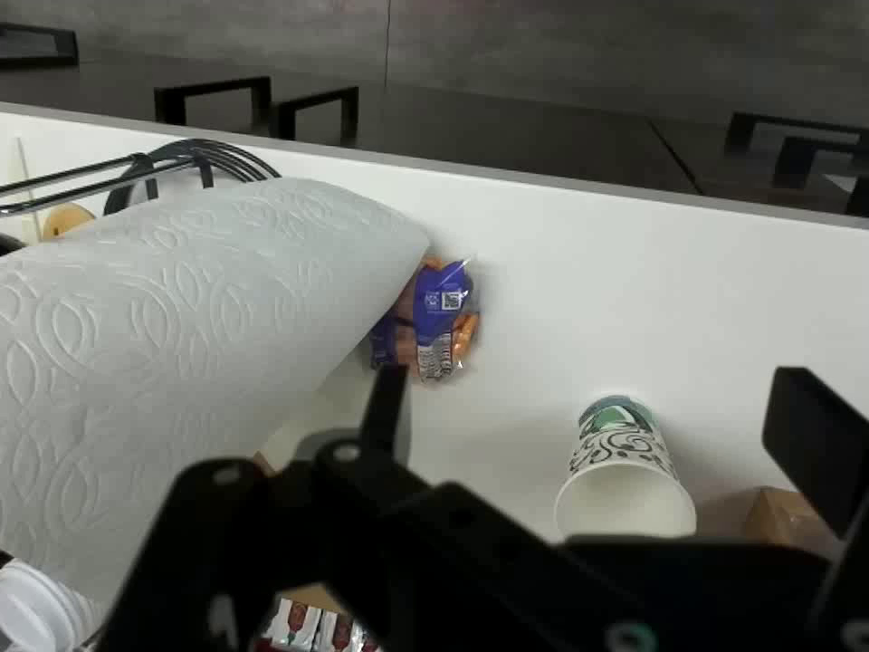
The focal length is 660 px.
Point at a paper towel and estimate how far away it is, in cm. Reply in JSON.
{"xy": [129, 353], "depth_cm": 29.6}
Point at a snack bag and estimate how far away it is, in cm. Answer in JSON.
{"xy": [439, 318], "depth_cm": 48.9}
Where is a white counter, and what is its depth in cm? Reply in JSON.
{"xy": [736, 298], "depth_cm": 46.7}
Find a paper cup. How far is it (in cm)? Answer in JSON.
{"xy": [619, 453], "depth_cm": 42.7}
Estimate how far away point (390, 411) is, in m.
0.133
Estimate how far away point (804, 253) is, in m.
0.448
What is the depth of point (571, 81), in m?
1.380
